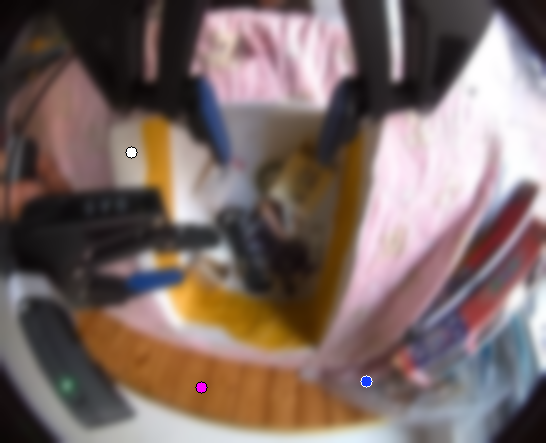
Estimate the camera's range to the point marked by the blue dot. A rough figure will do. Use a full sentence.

The estimated depth of the point marked by the blue dot from the camera is 441 millimetres.

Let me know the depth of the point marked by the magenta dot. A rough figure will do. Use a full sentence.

Looking through the camera, the point marked by the magenta dot is about 438 millimetres away.

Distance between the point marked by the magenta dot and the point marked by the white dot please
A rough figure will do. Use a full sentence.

The 3D distance between the point marked by the magenta dot and the point marked by the white dot comes to 629 millimetres.

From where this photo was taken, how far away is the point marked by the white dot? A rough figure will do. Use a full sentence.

Looking through the camera, the point marked by the white dot is about 167 millimetres away.

